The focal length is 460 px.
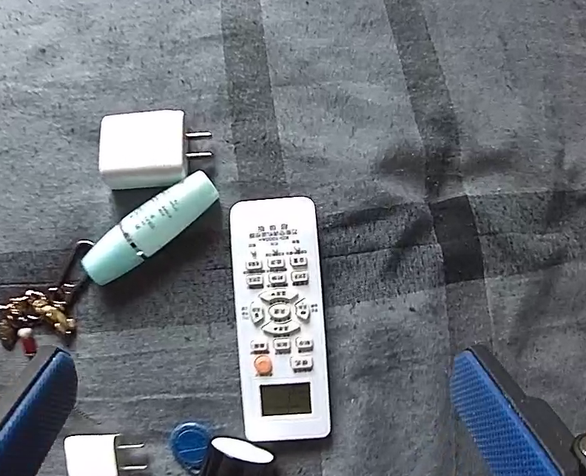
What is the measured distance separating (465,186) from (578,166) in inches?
3.76

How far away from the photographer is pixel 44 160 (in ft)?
0.853

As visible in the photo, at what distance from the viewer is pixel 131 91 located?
0.891ft

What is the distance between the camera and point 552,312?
10.11 inches

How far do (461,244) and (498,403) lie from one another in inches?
7.07

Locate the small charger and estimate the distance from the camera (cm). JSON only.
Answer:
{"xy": [99, 458], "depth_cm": 21.5}

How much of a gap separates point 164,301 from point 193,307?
0.68 inches

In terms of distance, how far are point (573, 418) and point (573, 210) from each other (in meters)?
0.140

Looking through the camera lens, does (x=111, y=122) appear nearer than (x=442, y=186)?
Yes

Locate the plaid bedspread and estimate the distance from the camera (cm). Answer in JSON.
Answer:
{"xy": [351, 1], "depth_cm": 28.9}

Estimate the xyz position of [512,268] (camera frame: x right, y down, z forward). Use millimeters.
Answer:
(136, 20, 260)

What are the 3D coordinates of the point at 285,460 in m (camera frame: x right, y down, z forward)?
(-0.003, 0.126, 0.238)

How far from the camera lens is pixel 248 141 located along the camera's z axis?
269mm

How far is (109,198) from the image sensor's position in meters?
0.262

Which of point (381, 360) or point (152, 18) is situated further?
point (152, 18)

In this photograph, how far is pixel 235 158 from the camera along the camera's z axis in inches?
10.50

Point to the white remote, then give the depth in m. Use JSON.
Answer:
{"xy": [280, 320], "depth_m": 0.241}

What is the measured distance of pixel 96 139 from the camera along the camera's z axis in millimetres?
266

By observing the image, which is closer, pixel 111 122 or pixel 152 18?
pixel 111 122

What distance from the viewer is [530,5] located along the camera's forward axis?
0.973ft
